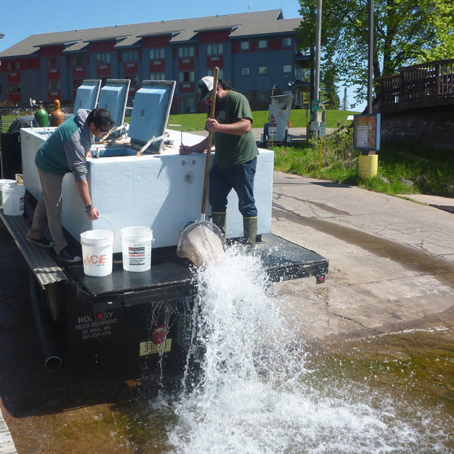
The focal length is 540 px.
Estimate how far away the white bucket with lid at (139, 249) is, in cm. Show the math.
Edge pixels: (137, 226), (137, 271)
Real size ≈ 35.8 cm
Size in pixels = 271 - 226 = 45 px
Distance from the camera = focal length · real size / size in pixels = 540 · 35.8 / 45 = 429.6 cm
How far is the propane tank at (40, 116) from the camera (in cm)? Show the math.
Edge pixels: (40, 102), (42, 127)
Real size ≈ 37.9 cm
Size in pixels = √((42 - 40)² + (127 - 102)²) = 25 px
Distance from the camera = focal length · real size / size in pixels = 540 · 37.9 / 25 = 818.6 cm
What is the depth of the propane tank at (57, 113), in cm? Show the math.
Edge pixels: (56, 99), (56, 127)
Real size ≈ 41.3 cm
Size in pixels = 127 - 99 = 28 px
Distance from the camera = focal length · real size / size in pixels = 540 · 41.3 / 28 = 796.5 cm
